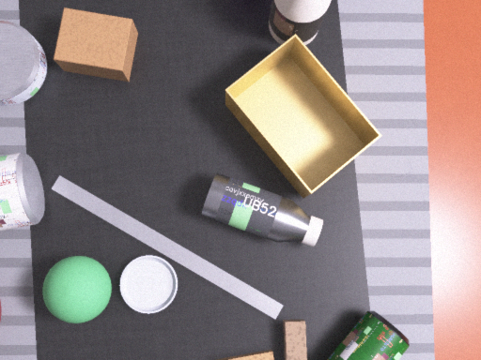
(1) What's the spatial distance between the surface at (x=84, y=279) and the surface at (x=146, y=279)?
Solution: 7.9 centimeters
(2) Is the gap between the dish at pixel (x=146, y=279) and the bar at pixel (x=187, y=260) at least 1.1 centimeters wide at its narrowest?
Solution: no
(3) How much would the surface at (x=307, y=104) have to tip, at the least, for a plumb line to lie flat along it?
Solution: 90 deg
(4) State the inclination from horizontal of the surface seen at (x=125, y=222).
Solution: 0 deg
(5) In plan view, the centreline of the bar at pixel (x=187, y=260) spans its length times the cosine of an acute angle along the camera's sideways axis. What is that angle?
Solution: 30 deg
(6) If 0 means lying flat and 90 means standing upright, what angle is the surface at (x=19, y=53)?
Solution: 0 deg
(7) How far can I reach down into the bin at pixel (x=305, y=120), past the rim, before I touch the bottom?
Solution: 6.4 centimeters
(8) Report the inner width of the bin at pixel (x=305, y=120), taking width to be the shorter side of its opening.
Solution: 8.8 centimeters
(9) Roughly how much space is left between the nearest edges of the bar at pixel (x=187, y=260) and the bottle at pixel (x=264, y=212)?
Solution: 4.2 centimeters
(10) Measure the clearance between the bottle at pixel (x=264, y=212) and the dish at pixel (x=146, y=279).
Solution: 6.2 centimeters
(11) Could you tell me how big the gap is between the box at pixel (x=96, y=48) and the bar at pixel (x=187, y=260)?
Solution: 11.4 centimeters
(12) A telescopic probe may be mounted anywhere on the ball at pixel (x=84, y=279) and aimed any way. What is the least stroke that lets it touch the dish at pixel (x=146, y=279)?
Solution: 1.2 centimeters
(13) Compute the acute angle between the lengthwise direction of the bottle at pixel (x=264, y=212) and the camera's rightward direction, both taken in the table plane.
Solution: 20 deg
